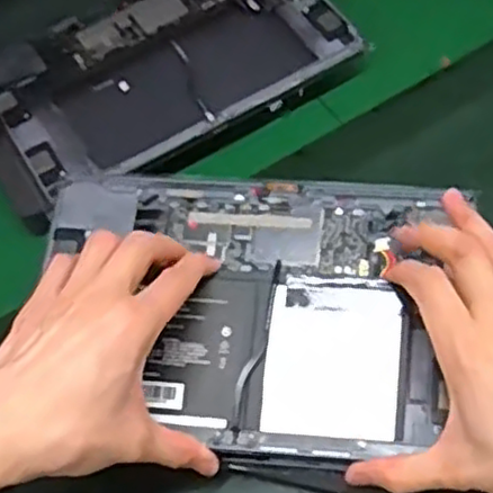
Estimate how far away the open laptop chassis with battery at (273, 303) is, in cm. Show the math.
Edge pixels: (53, 216), (440, 216)
Real size ≈ 22.6 cm
Apparent size = 440 - 53 = 387 px
Focal length ≈ 760 px
Depth = focal length * real size / apparent size = 760 * 22.6 / 387 = 44.4 cm
